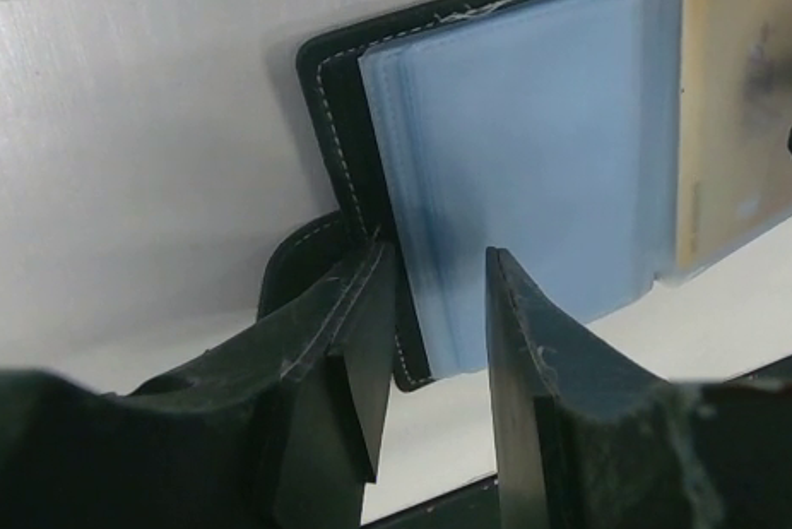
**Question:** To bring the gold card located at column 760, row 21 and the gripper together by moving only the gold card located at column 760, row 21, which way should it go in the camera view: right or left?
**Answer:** left

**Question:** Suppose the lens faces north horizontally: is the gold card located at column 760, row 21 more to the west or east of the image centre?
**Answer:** east

